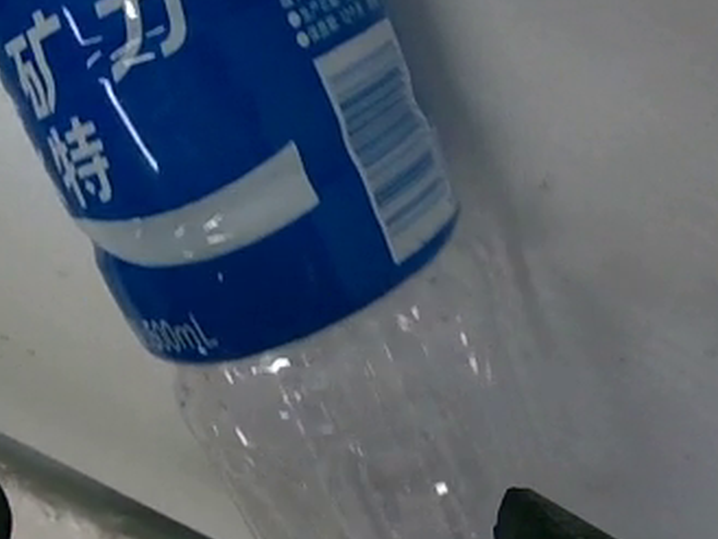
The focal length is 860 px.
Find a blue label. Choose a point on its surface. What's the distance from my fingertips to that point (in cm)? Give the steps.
Where the fingertips would meet: at (247, 505), depth ≈ 14.9 cm
Blue label: at (186, 31), depth ≈ 11.2 cm
Ahead = object depth − fingertip depth = 11.2 − 14.9 = -3.7 cm
Right of the fingertips ≈ -0.7 cm
Down from the fingertips ≈ -6.7 cm
Distance = √(ahead² + right² + down²) = √((-3.7)² + (-0.7)² + (-6.7)²) = 7.7 cm
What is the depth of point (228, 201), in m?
0.123
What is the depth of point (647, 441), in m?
0.200
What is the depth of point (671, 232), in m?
0.171
